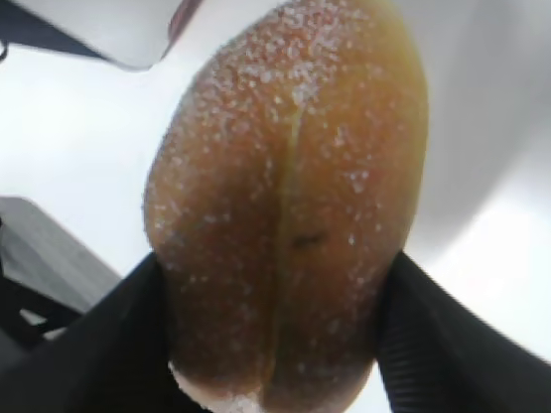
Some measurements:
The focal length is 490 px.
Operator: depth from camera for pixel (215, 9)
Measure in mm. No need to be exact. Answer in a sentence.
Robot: The estimated depth of pixel (215, 9) from the camera is 205 mm.
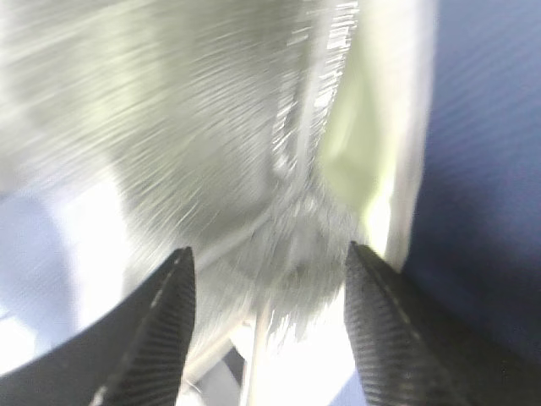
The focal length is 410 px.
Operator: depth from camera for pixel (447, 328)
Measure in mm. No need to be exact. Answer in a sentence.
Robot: The estimated depth of pixel (447, 328) from the camera is 77 mm.
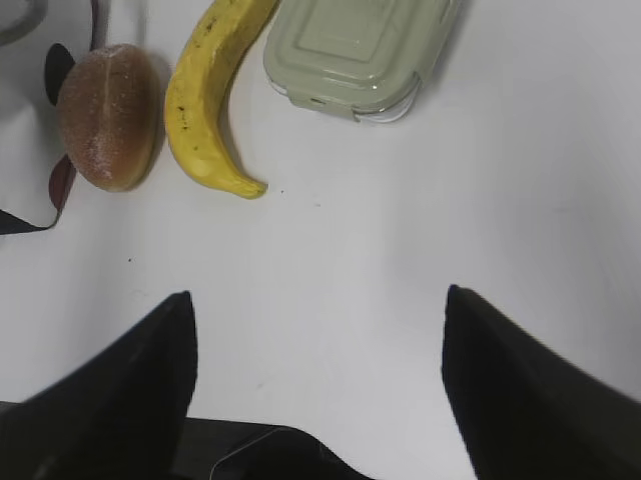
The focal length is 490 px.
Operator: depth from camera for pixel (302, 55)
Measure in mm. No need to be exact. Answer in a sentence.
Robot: The estimated depth of pixel (302, 55) from the camera is 297 mm.
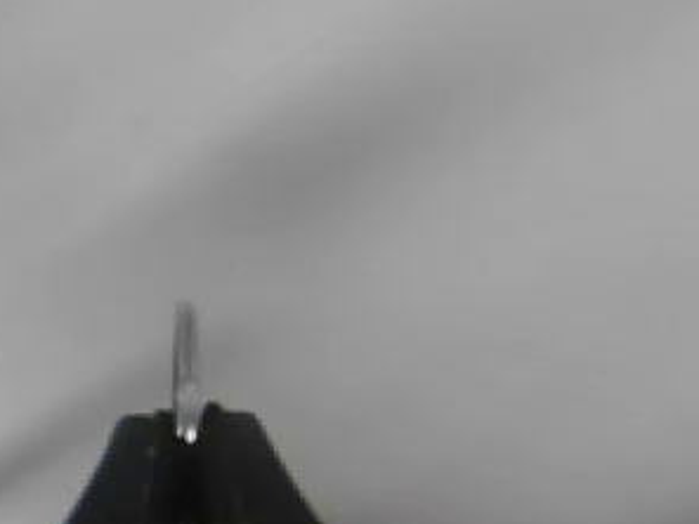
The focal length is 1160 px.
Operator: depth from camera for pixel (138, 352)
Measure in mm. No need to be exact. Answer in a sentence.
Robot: The estimated depth of pixel (138, 352) from the camera is 363 mm.
